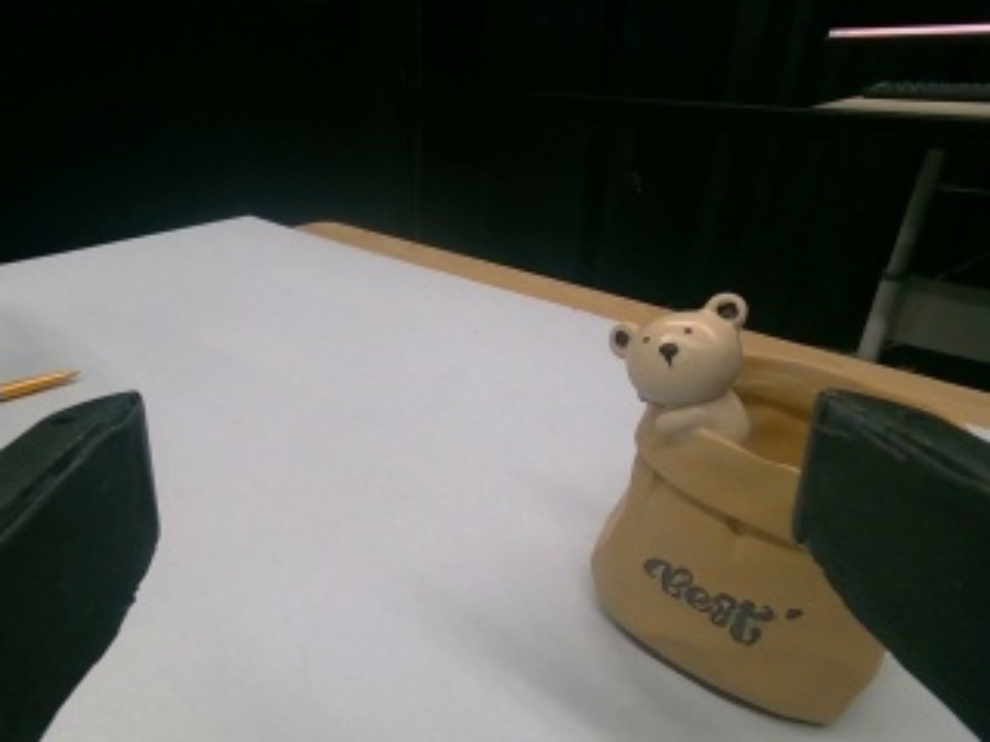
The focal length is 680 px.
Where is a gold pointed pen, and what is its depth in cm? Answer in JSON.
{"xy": [23, 388], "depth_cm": 35.1}
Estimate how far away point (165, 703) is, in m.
0.19
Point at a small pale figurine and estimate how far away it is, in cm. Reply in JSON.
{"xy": [682, 350], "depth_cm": 16.5}
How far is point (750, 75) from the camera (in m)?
1.77
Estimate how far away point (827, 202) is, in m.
1.81
